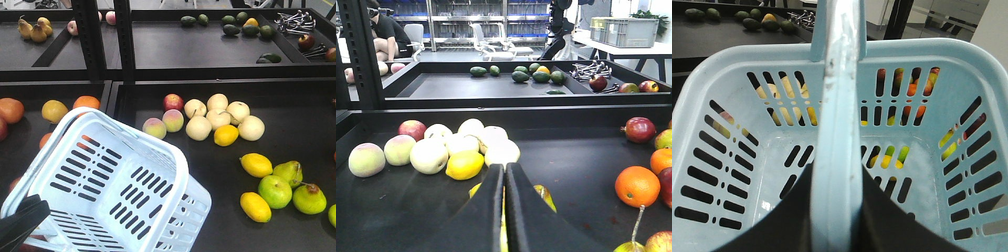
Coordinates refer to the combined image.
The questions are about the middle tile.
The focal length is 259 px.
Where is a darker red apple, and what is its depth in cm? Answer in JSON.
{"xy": [639, 128], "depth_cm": 72.8}
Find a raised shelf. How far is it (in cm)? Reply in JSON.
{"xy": [441, 86], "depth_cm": 131.8}
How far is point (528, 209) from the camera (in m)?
0.079
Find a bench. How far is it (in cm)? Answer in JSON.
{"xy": [583, 162], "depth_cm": 66.3}
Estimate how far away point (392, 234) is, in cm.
45.6
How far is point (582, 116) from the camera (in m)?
0.848
